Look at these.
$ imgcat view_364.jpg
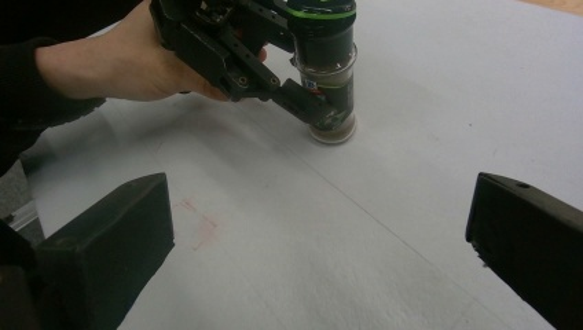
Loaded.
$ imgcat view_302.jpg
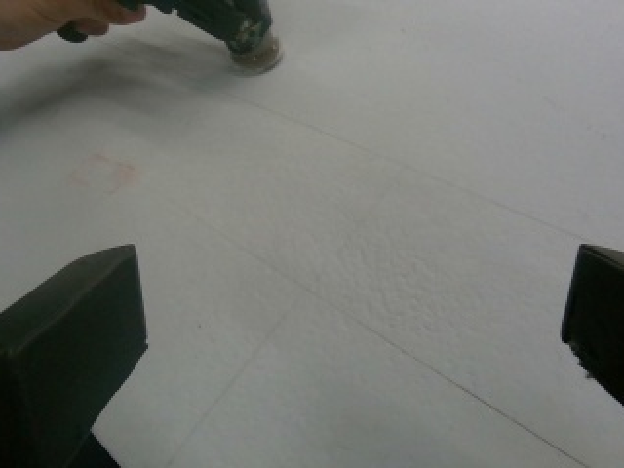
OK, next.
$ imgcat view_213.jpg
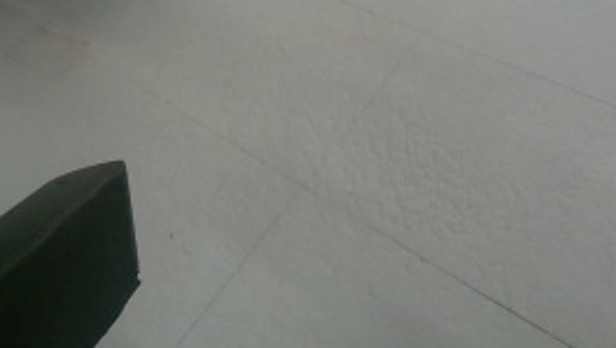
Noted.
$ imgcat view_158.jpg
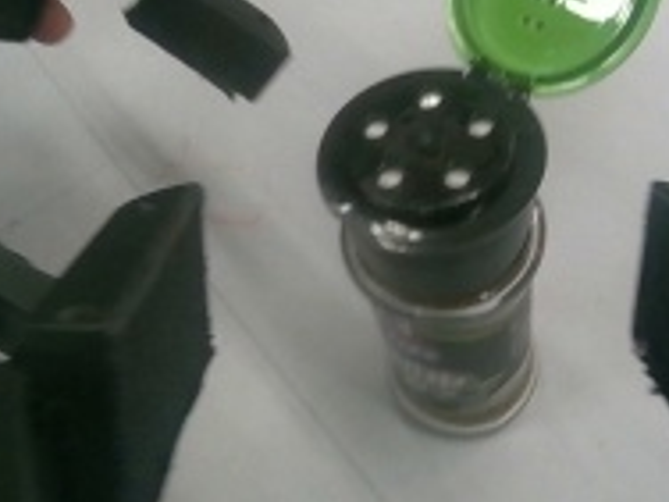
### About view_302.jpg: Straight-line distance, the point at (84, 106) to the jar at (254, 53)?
14 cm

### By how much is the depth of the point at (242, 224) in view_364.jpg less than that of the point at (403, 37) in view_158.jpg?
7 cm

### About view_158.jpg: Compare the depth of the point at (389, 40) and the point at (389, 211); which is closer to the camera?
The point at (389, 211)

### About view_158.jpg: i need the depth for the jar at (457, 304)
15 cm

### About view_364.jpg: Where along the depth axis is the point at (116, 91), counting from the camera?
23 cm

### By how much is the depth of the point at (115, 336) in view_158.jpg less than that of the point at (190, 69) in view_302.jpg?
26 cm

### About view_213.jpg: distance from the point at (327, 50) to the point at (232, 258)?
11 cm

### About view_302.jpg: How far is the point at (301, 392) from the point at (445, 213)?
11 cm

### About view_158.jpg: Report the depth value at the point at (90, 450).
7 cm

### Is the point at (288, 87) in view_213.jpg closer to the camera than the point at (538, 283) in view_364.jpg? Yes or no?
No

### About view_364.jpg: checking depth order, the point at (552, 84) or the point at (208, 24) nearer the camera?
The point at (208, 24)

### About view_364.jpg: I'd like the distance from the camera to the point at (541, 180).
20 cm

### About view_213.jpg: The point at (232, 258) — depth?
20 cm

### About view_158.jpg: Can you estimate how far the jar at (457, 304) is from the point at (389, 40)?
17 cm

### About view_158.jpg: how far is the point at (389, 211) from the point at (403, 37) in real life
18 cm

